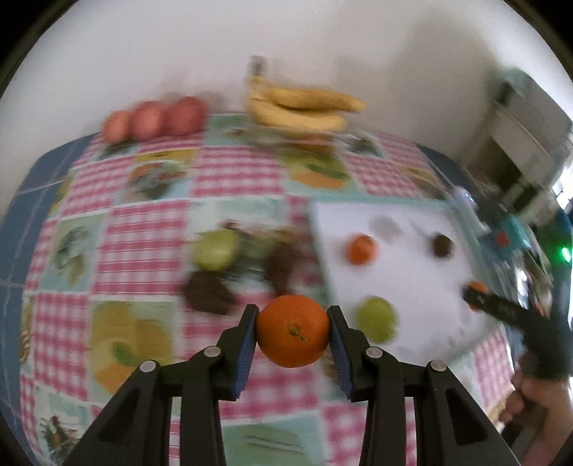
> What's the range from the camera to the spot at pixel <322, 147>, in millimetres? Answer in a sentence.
In camera coordinates, the spot at pixel <322, 147> has a depth of 333 millimetres.
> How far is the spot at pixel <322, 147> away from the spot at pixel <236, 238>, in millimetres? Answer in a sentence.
The distance of the spot at pixel <322, 147> from the spot at pixel <236, 238> is about 226 millimetres.
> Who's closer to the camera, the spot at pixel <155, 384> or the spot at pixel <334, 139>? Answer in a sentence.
From the camera's viewpoint, the closer of the spot at pixel <155, 384> and the spot at pixel <334, 139> is the spot at pixel <155, 384>.
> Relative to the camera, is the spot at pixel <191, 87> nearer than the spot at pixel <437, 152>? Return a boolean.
True
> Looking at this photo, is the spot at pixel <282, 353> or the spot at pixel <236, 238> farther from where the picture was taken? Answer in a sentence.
Of the spot at pixel <282, 353> and the spot at pixel <236, 238>, the one farther from the camera is the spot at pixel <236, 238>.
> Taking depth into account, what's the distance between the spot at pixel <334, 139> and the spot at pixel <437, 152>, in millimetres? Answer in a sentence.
The estimated distance from the spot at pixel <437, 152> to the spot at pixel <334, 139> is 439 millimetres.
